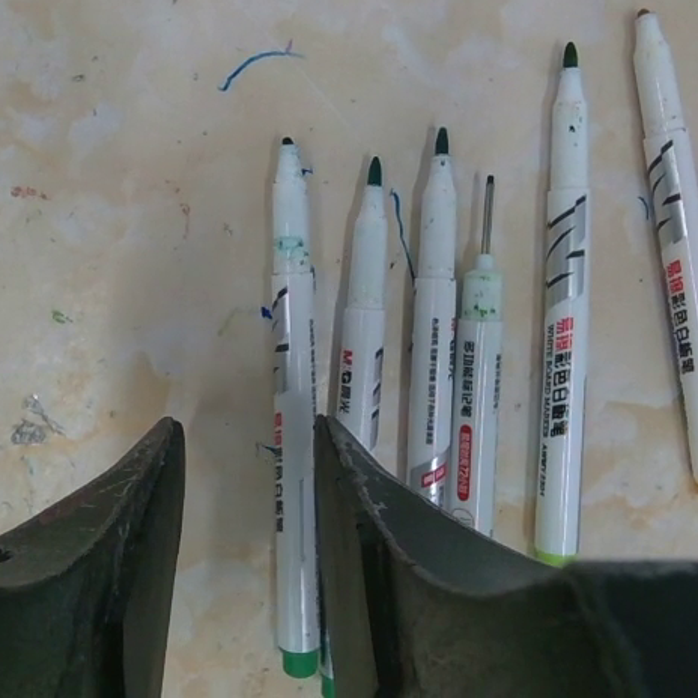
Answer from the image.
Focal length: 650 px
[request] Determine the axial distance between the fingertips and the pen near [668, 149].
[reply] 59 mm.
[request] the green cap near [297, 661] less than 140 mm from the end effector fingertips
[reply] Yes.
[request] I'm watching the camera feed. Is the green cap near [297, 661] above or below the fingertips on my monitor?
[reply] Below.
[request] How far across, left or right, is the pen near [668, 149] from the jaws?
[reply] 104 mm right.
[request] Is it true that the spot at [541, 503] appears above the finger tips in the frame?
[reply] No.
